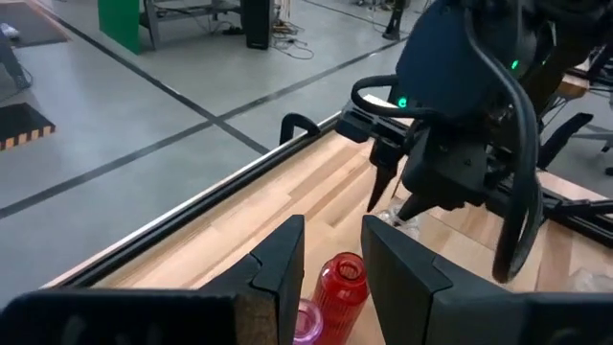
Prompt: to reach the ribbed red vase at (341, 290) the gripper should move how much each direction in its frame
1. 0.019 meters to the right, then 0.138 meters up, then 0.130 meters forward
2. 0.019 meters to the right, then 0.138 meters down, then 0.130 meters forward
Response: 2. 0.019 meters to the right, then 0.138 meters down, then 0.130 meters forward

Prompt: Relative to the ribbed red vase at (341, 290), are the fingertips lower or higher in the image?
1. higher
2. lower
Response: 1. higher

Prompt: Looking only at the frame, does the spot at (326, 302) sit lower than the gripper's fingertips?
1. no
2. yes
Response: 2. yes

